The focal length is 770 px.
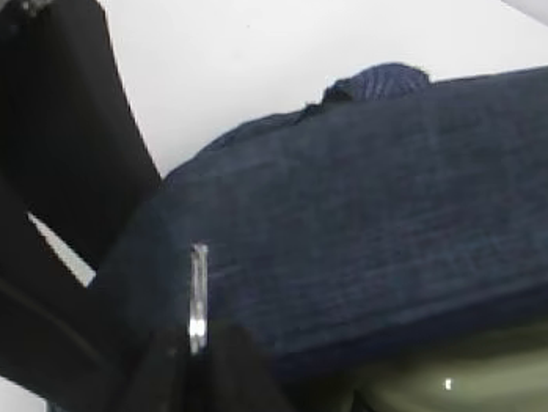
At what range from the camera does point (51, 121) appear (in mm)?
195

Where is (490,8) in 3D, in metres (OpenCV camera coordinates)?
(0.144, -0.132, 0.540)

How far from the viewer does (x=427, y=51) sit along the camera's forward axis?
502 mm

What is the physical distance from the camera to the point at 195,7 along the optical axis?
0.501 m

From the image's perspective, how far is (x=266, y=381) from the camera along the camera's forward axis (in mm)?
99

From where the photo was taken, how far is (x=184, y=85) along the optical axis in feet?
1.484

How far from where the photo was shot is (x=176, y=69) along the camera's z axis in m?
0.460

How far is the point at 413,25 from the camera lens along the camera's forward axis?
0.517 metres

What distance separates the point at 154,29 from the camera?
482mm

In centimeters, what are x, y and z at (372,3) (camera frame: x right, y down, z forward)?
(6.5, -13.4, 52.7)

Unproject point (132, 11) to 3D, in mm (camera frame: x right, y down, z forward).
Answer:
(-90, -124, 490)

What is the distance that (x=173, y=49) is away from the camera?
1.546 ft
